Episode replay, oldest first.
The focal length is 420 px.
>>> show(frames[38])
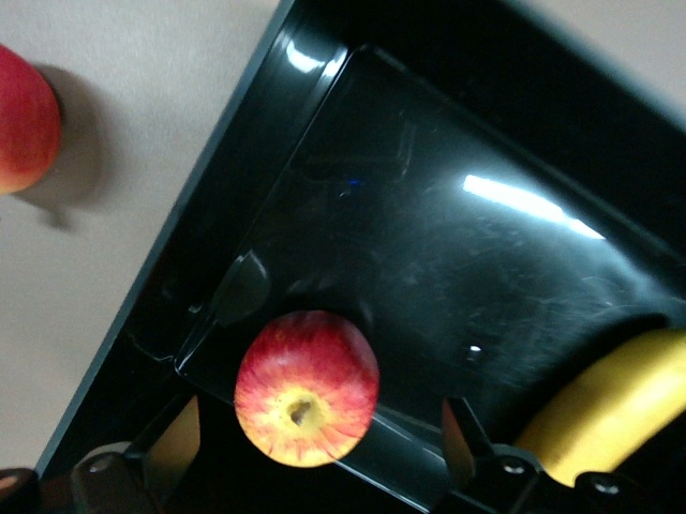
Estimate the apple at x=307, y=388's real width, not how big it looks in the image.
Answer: Around 0.064 metres across.
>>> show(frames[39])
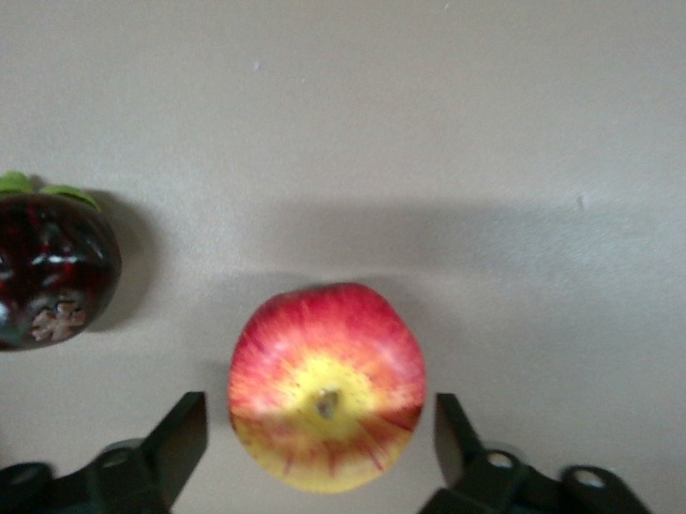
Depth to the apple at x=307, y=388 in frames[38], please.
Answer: Roughly 0.183 metres from the viewpoint.
